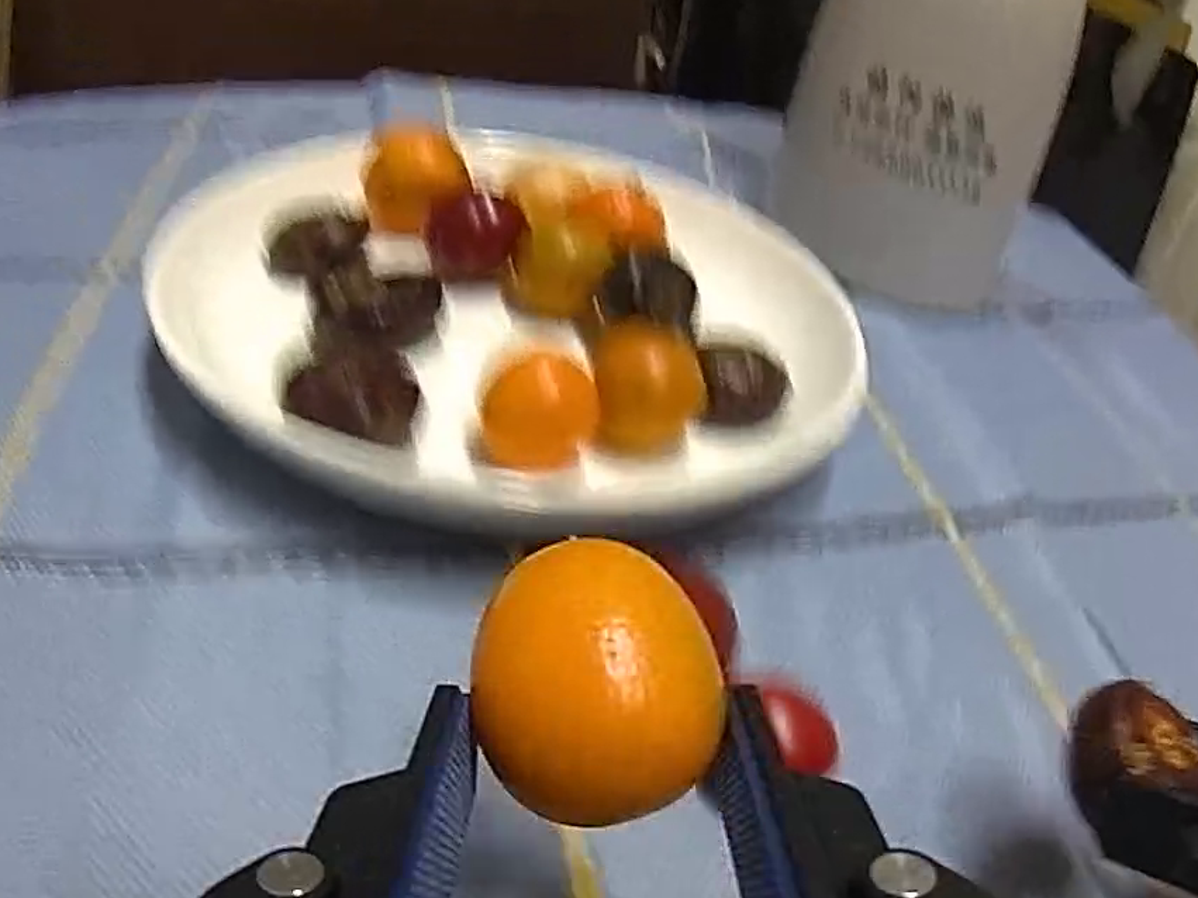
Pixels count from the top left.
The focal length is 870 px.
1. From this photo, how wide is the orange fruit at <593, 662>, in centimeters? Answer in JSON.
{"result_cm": 3.4}
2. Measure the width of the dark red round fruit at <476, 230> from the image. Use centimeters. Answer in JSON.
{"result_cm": 3.7}
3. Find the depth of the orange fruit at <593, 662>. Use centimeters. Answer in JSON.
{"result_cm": 11.1}
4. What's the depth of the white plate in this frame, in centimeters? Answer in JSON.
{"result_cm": 27.6}
